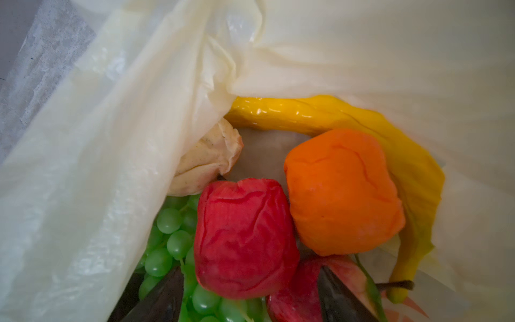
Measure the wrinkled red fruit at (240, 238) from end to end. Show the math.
Physical span ≈ 5.4 cm
Endpoints: (194, 243), (293, 234)
Span in the image = √((293 - 194)² + (243 - 234)²) = 99 px
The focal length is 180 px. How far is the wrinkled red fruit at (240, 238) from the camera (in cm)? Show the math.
Depth = focal length · physical span / span in the image = 180 · 5.4 / 99 = 9.8 cm
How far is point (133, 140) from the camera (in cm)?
6.3
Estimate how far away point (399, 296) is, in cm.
11.3
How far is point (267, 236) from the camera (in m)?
0.092
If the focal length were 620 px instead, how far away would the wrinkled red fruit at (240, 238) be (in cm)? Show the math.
Depth = focal length · physical span / span in the image = 620 · 5.4 / 99 = 33.8 cm
